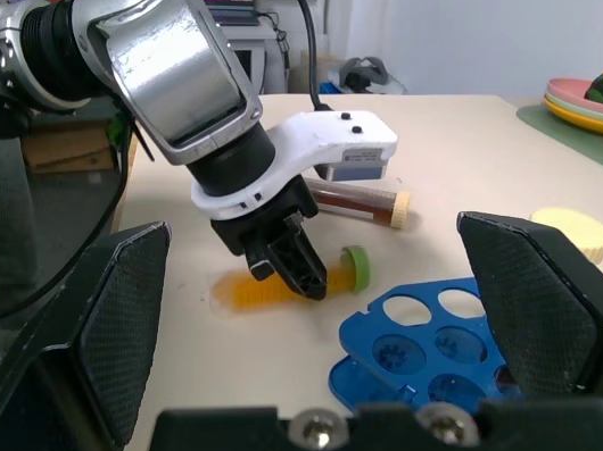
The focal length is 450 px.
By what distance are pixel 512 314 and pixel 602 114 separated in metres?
0.65

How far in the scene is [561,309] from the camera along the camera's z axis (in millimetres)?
70

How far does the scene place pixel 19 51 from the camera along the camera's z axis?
25.0cm

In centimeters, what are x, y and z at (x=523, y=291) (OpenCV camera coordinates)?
(3.9, 1.2, 8.0)

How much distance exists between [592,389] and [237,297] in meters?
0.25

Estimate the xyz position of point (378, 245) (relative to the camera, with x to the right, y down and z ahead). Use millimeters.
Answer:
(63, 17, 374)

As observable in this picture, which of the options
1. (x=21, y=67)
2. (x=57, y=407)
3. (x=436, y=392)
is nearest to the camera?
(x=57, y=407)

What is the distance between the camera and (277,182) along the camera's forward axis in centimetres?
23.7

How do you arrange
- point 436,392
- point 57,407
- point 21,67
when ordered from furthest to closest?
point 21,67 → point 436,392 → point 57,407

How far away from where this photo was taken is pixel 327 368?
262 millimetres

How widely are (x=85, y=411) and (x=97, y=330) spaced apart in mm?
12

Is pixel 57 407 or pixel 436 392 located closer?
pixel 57 407

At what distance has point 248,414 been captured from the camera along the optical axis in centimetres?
5.0

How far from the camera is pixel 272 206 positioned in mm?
245

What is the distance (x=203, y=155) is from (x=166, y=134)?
2.0 centimetres

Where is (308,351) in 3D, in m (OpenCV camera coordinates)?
(0.005, 0.076, 0.272)

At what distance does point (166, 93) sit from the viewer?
7.97 inches

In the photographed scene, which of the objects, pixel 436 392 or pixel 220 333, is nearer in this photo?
pixel 436 392

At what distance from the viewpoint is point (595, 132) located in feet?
2.13

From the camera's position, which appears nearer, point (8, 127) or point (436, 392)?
point (436, 392)

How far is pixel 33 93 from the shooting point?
261 millimetres

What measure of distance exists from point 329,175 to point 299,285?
0.229 ft
